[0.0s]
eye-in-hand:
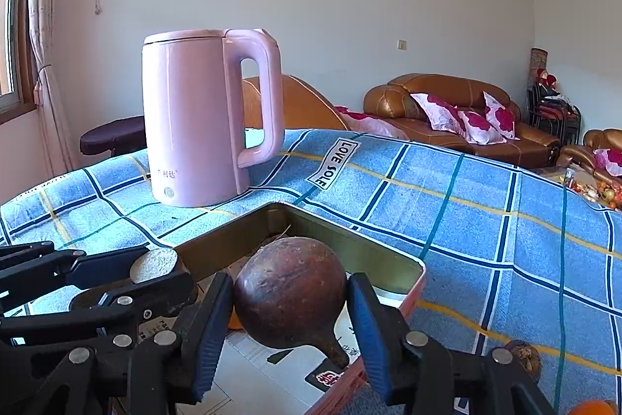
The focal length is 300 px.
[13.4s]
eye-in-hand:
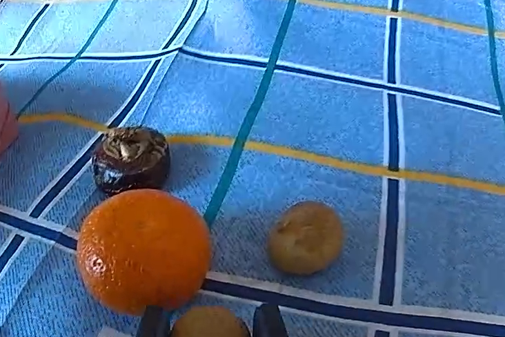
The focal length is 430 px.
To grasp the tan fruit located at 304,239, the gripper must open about 1.1 in.
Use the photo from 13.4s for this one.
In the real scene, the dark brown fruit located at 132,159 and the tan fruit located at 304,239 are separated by 3.4 in, point to point.
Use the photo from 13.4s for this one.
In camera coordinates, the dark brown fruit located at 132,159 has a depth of 7.4 in.
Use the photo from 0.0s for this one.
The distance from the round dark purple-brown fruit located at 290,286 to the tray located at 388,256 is 5.1 in.
